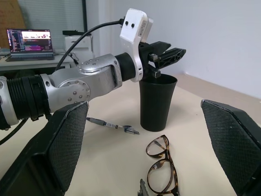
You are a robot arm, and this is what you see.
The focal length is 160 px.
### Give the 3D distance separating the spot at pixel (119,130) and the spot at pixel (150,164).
Approx. 11.1 centimeters

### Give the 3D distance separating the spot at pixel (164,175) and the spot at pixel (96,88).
Approx. 17.0 centimeters

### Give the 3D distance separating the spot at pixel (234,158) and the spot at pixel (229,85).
Approx. 63.7 centimeters

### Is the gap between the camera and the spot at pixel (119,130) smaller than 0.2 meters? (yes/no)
No

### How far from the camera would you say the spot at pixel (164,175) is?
Approx. 24.7 centimeters

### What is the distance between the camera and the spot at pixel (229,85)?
Approx. 60.4 centimeters

